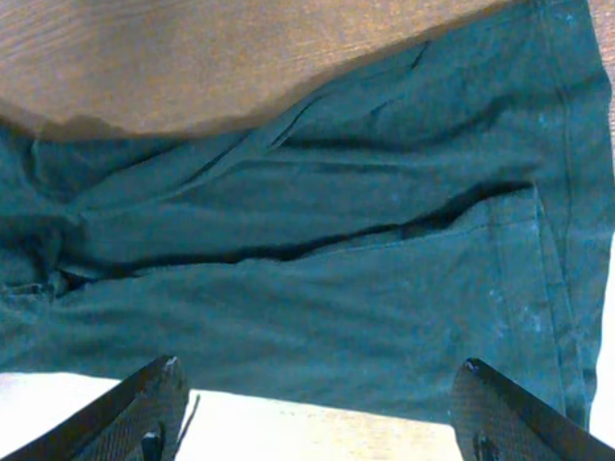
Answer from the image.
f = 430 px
(1) How far forward must the end effector still travel before its fingertips draw level with the black cloth at pixel (337,249), in inches?
Solution: About 7.1 inches.
(2) left or right of the jaws: the black cloth at pixel (337,249)
Solution: Right.
